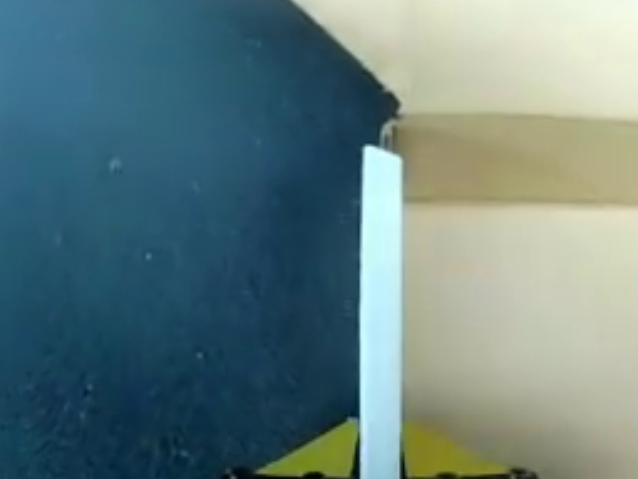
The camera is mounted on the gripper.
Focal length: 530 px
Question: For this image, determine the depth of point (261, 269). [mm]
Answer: 118 millimeters

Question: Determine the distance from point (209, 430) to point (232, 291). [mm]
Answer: 33 millimeters

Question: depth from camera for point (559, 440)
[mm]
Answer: 102 millimeters

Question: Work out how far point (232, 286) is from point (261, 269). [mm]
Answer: 8 millimeters

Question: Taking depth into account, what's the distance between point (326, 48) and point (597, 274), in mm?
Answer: 83 millimeters

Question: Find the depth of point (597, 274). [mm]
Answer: 104 millimeters

